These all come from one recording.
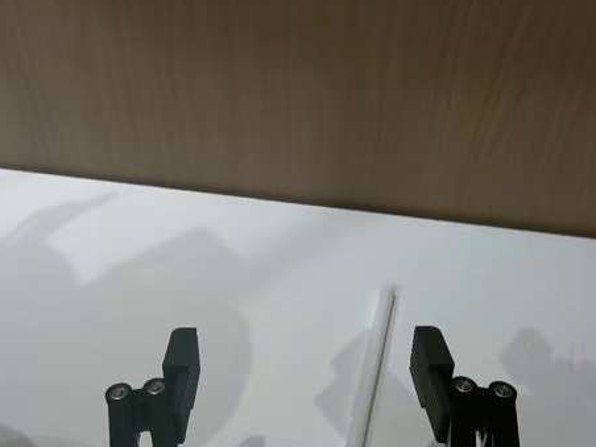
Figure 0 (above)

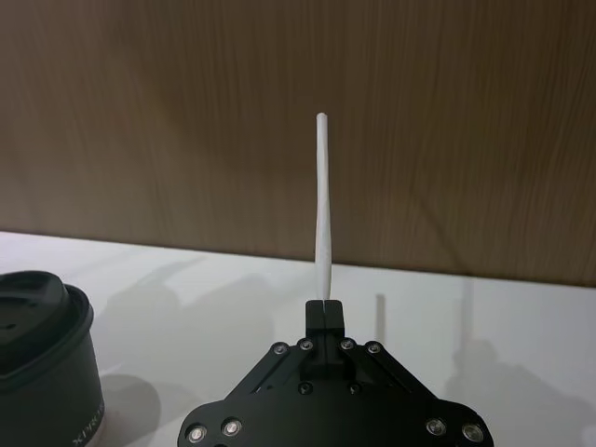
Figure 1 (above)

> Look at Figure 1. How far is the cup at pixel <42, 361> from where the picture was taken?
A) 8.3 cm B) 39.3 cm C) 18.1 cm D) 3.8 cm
C
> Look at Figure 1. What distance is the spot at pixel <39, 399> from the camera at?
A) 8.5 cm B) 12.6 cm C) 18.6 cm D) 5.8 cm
C
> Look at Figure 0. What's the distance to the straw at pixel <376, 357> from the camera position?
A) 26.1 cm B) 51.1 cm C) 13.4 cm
A
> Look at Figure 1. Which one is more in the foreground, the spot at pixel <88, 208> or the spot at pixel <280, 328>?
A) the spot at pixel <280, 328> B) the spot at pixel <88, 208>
A
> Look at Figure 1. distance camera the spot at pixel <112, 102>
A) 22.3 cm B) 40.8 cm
B
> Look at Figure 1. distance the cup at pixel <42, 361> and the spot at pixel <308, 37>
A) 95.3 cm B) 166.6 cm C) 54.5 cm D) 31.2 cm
D
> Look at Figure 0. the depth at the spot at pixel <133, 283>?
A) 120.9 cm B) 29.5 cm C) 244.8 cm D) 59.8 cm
B
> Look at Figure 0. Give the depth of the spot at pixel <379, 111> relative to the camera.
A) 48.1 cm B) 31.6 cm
B
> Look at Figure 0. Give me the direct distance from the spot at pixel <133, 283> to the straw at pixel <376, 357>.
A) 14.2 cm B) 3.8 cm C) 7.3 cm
A
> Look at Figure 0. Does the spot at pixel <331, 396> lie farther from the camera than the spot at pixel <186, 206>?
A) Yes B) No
B
